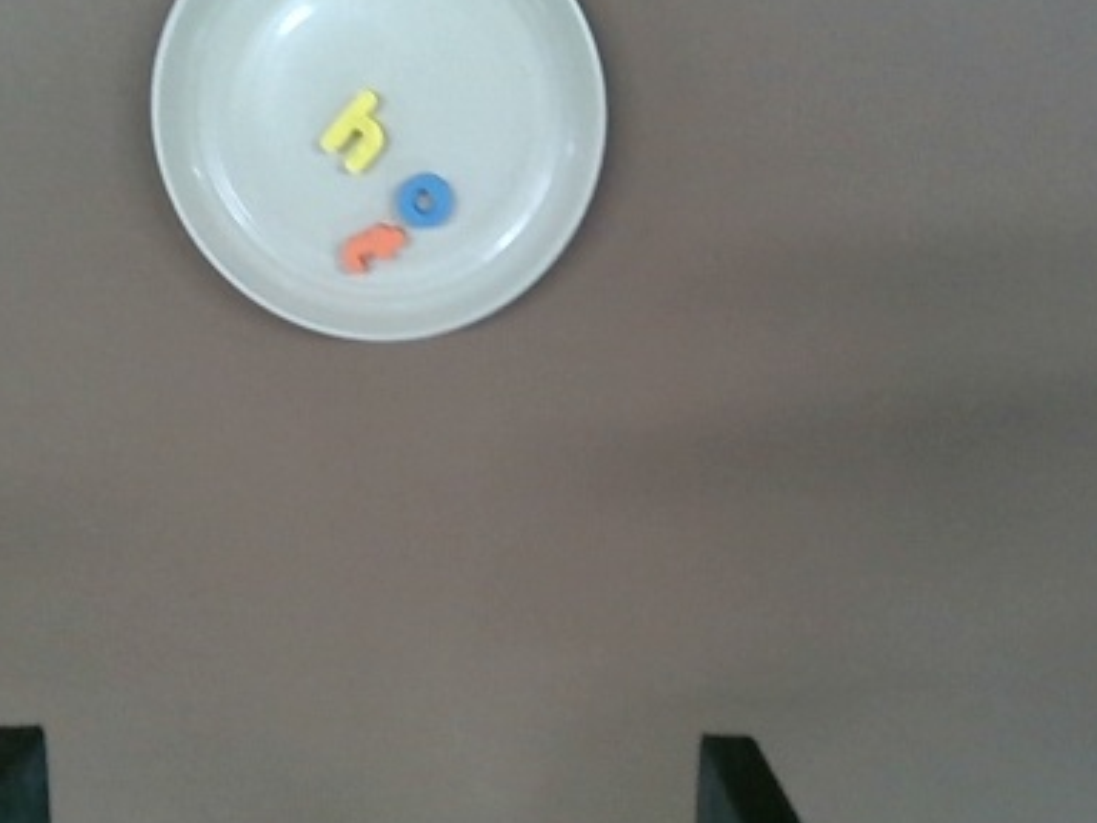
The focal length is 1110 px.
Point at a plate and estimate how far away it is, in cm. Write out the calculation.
Position in the image: (375, 35)
Endpoints: (152, 111), (604, 111)
Span in pixels = 604 - 152 = 452 px
Actual span: about 19.8 cm
Depth = focal length * actual span / span in pixels = 1110 * 19.8 / 452 = 48.6 cm
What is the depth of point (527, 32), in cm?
48.9
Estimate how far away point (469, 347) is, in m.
0.54
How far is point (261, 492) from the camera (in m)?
0.56
